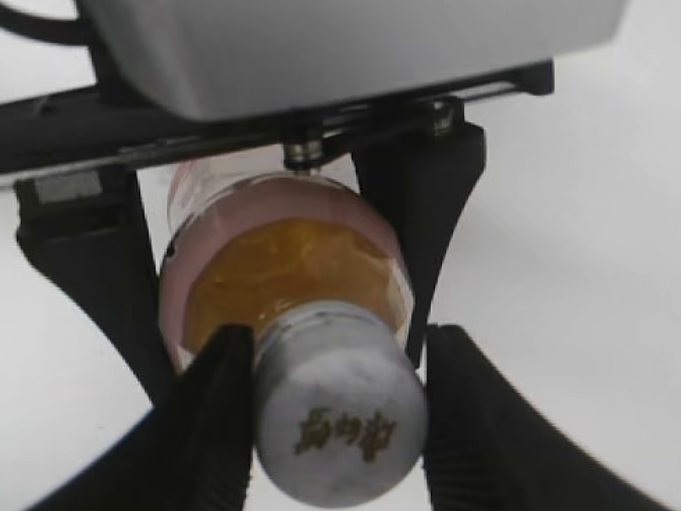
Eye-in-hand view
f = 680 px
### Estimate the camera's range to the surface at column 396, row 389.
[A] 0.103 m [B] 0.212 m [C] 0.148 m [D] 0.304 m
[A] 0.103 m

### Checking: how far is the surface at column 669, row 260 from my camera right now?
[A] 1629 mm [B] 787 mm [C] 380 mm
[C] 380 mm

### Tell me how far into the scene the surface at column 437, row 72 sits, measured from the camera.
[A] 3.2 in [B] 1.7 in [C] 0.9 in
[A] 3.2 in

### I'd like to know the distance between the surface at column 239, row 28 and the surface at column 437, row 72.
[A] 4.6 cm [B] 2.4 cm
[B] 2.4 cm

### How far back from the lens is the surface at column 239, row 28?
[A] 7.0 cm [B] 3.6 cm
[A] 7.0 cm

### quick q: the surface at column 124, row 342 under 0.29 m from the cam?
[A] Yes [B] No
[A] Yes

